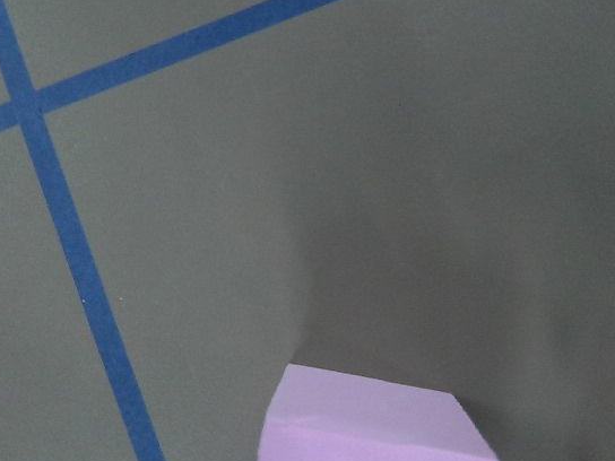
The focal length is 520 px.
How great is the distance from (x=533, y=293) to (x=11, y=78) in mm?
219

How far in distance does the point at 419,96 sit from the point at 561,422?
13.4cm

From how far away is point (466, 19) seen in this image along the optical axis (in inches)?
7.79

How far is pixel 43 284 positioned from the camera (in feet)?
0.686

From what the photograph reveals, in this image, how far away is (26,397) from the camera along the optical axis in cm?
20.9

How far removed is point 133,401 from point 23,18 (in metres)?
0.157

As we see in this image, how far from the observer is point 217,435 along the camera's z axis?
20.4cm

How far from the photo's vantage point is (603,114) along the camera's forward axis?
0.635 feet

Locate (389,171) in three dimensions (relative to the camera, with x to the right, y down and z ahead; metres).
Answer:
(0.031, -0.023, 0.200)

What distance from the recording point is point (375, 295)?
0.655ft

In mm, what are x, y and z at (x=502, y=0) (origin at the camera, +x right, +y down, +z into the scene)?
(74, -87, 197)

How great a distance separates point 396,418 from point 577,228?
10.1cm

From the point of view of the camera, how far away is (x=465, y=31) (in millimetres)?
198

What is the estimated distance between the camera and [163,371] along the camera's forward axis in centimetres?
20.6

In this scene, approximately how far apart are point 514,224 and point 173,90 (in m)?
0.141

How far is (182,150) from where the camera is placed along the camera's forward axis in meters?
0.206

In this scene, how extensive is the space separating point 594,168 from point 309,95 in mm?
111

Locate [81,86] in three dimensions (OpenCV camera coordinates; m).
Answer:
(-0.088, -0.056, 0.209)
